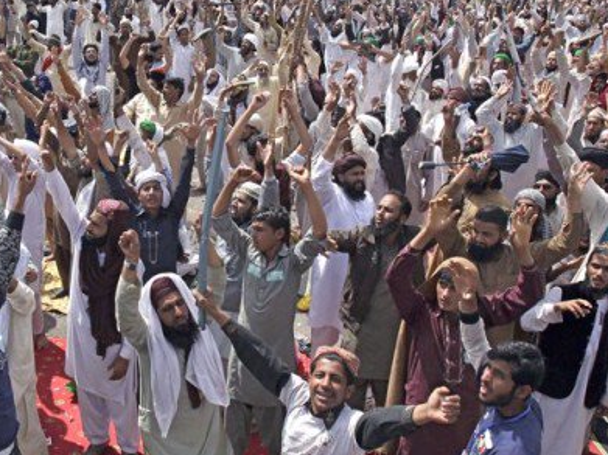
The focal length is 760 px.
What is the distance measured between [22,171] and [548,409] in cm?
333

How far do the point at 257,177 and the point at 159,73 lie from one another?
5.09m

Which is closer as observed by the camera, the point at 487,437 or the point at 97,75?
the point at 487,437

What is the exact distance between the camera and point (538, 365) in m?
3.03

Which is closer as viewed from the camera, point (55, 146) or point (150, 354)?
point (150, 354)

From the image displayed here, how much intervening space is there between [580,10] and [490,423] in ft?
58.8

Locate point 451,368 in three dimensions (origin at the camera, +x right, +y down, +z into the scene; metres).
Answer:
(0.74, 0.73, 3.98)

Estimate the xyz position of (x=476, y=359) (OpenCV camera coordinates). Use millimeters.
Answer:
(823, 648, 3819)

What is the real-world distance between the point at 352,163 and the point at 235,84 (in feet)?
9.29

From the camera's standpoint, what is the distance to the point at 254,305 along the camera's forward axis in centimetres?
461

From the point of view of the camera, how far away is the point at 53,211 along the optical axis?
754cm

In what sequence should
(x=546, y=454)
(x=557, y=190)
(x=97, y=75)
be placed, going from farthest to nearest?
(x=97, y=75), (x=557, y=190), (x=546, y=454)

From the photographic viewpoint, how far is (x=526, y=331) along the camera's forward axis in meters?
4.52

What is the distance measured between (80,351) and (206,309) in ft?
5.22

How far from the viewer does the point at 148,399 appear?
409cm

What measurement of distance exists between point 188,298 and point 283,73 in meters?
5.45

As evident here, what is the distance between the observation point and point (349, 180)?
5.25 m

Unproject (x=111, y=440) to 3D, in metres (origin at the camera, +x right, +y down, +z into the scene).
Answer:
(-1.40, 1.53, 5.28)

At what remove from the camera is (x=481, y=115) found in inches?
333

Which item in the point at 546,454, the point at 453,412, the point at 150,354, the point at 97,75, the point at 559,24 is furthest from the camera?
the point at 559,24

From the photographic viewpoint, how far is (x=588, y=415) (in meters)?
4.66

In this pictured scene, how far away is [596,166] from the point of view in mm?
5498

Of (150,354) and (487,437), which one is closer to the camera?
(487,437)
